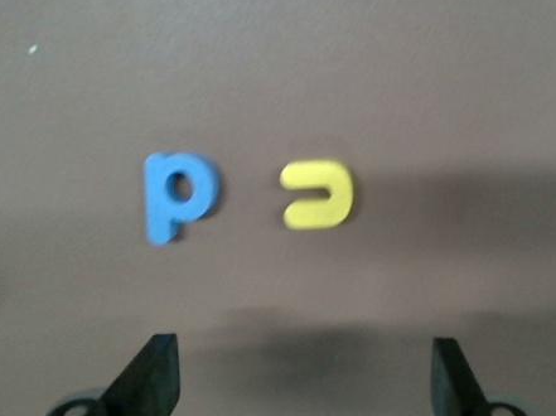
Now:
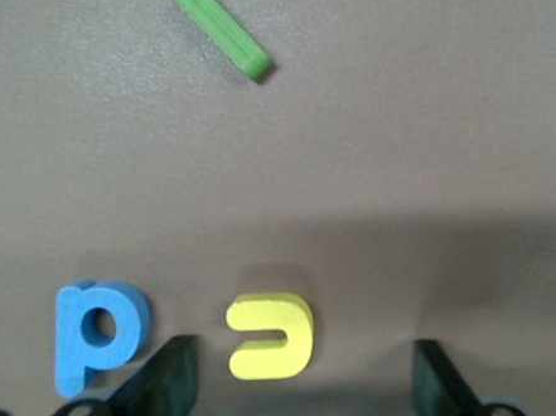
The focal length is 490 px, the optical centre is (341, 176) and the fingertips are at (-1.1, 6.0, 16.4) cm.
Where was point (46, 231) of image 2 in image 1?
[131, 112]
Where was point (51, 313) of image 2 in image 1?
[140, 178]
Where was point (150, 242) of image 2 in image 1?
[216, 119]
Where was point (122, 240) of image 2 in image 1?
[194, 117]
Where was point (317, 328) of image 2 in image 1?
[356, 187]
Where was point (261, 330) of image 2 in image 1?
[310, 189]
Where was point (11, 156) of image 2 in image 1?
[99, 52]
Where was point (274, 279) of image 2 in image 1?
[319, 147]
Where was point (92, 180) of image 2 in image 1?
[166, 69]
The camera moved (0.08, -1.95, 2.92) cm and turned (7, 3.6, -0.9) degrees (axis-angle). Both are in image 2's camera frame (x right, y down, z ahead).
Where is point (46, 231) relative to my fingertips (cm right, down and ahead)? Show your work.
Match in image 1: (131, 112)
Lens distortion: small
With the camera's turn undone = (131, 112) rotated by (-7, -3.6, 0.9) degrees = (96, 168)
Parallax in y = 168 - 231 = -63 px
Pixels from centre = 168 - 176 = -8 px
Depth = (focal length × move down - pixels from centre × move ahead) / parallax = (490 × (-1.95) - (-8) × 2.92) / (-63) = (-955.5 - (-23.36)) / (-63) = -932.14 / (-63) = 14.8 cm
Right of the camera = (x - centre x) × depth / focal length = (46 - 341) × 14.8 / 490 = -8.9 cm
Down from the camera = (y - centre y) × depth / focal length = (231 - 176) × 14.8 / 490 = 1.7 cm
From the fingertips = (right, down, depth) - fingertips = (-8.9, 1.7, 14.8) - (-1.1, 6.0, 16.4) = (-7.8, -4.3, -1.6) cm
Is that point where the fingertips would close? no
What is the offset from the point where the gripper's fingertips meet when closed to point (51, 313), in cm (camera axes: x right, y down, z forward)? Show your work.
Match in image 1: (140, 178)
Lens distortion: small
With the camera's turn undone = (140, 178) rotated by (-7, -3.6, 0.9) degrees = (101, 236)
Parallax in y = 236 - 313 = -77 px
Pixels from centre = 236 - 176 = 60 px
Depth = (focal length × move down - pixels from centre × move ahead) / parallax = (490 × (-1.95) - 60 × 2.92) / (-77) = (-955.5 - 175.2) / (-77) = -1130.7 / (-77) = 14.7 cm
Right of the camera = (x - centre x) × depth / focal length = (51 - 341) × 14.7 / 490 = -8.7 cm
Down from the camera = (y - centre y) × depth / focal length = (313 - 176) × 14.7 / 490 = 4.1 cm
From the fingertips = (right, down, depth) - fingertips = (-8.7, 4.1, 14.7) - (-1.1, 6.0, 16.4) = (-7.6, -1.9, -1.7) cm
Is that point where the fingertips would close? no
